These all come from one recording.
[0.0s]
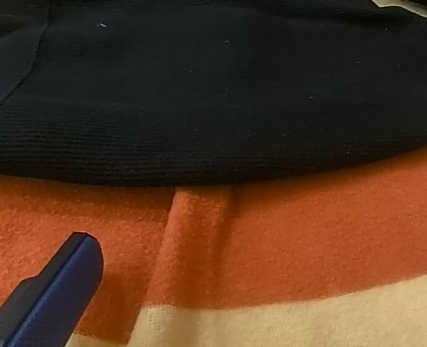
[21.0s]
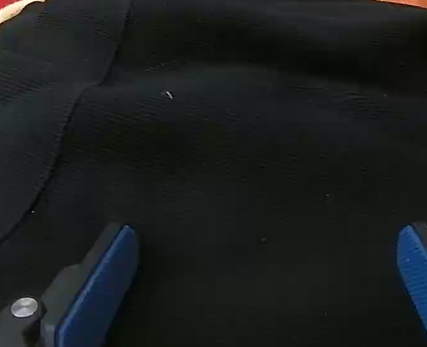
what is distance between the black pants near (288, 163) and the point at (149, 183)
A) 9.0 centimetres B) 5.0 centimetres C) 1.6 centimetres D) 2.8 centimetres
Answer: B)
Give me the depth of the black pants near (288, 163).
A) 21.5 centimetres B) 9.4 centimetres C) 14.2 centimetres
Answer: C)
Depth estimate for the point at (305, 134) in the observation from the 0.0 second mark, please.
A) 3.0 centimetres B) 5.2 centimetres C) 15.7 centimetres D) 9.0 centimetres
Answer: C)
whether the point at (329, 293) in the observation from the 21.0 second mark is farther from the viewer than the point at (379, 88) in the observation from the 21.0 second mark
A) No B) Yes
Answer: A)
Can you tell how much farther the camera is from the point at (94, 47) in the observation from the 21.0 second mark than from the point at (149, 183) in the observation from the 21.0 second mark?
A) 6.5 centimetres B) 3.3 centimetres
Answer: B)
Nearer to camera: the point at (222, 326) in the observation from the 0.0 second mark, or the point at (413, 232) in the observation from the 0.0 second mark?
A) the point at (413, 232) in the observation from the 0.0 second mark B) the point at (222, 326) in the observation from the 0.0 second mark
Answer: B)
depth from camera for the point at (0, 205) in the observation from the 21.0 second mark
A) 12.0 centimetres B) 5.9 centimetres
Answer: A)
